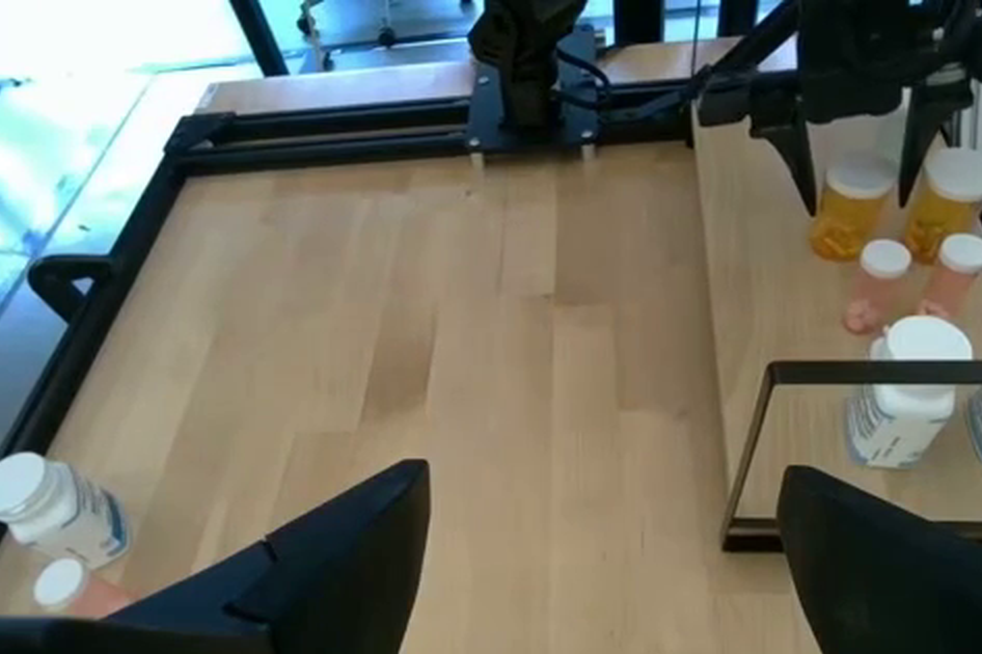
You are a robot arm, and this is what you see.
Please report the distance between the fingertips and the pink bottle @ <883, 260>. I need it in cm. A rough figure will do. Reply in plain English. The fingertips are 35 centimeters from the pink bottle @ <883, 260>.
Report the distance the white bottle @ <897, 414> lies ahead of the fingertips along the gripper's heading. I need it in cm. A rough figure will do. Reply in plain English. 22 centimeters in the pointing direction.
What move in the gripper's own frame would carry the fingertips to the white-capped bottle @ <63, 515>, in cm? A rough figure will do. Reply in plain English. It needs 30 centimeters to the left, 16 centimeters down and 25 centimeters forward.
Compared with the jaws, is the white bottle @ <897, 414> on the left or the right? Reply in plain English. Right for the white bottle @ <897, 414>.
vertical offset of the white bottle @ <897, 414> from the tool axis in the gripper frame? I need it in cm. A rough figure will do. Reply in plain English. The gripper's vertical error to the white bottle @ <897, 414>, expressed in its own frame, is 8 centimeters down.
